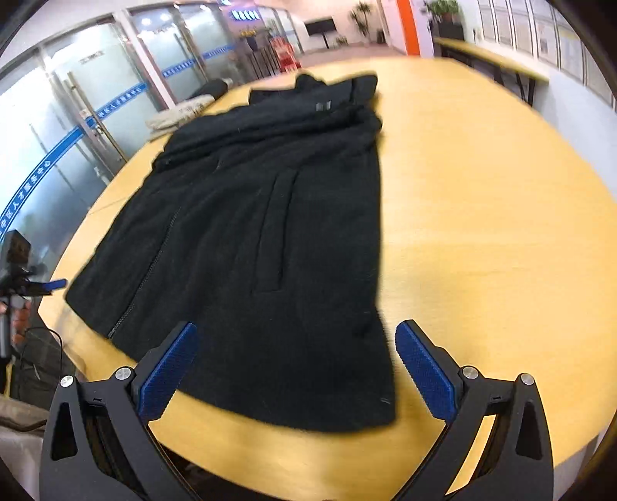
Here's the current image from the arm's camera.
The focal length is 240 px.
Prompt: What's the distance to the folded beige garment from the camera position?
Response: Around 746 millimeters.

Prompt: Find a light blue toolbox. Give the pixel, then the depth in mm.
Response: No light blue toolbox in view, so I can't say.

Prompt: yellow desk visible? Return a boolean.
Response: True

